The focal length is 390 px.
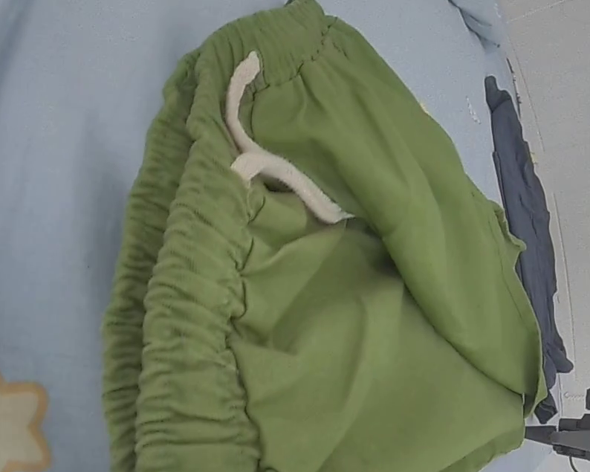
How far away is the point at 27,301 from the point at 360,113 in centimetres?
15.7

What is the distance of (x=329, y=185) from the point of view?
0.551 ft

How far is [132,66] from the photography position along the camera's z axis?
0.15 m

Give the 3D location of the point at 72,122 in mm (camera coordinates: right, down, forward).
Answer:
(-78, -45, 130)

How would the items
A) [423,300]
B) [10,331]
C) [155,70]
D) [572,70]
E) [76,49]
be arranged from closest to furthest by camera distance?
[10,331], [76,49], [155,70], [423,300], [572,70]

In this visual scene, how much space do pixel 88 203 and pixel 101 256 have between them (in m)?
0.02

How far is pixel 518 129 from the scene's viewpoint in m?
0.75

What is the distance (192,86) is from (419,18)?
1.629 feet

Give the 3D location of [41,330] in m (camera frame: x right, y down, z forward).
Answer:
(-0.077, 0.025, 0.102)

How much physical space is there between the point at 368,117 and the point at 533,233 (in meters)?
0.78

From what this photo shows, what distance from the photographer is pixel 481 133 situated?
1.941 feet

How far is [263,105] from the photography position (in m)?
0.16

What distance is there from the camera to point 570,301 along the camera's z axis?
2.790ft

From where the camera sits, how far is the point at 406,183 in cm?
18.2

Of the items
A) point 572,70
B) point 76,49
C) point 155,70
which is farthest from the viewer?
point 572,70

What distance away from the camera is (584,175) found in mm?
918

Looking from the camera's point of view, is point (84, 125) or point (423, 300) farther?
point (423, 300)

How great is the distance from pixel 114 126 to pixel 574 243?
1083mm

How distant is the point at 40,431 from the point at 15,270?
49 millimetres

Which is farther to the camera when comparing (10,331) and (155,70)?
(155,70)

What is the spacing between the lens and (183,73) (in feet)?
0.43

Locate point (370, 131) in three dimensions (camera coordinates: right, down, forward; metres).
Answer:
(0.034, -0.049, 0.183)

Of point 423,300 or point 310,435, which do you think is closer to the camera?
point 310,435
